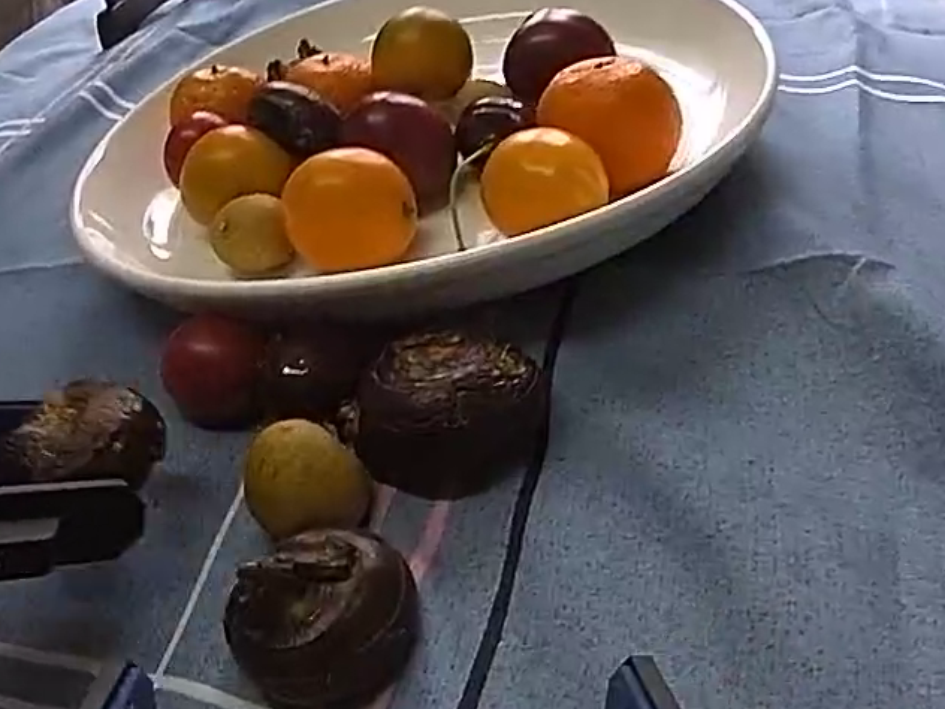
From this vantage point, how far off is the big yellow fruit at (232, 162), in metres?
It's roughly 0.30m from the lens.
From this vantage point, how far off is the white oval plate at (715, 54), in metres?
It's roughly 0.30m from the lens.
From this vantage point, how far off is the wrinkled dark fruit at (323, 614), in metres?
It's roughly 0.17m from the lens.
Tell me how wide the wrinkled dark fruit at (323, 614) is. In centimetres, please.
About 4cm across.
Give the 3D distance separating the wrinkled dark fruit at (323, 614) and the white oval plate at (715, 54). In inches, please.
Somewhere around 10in.
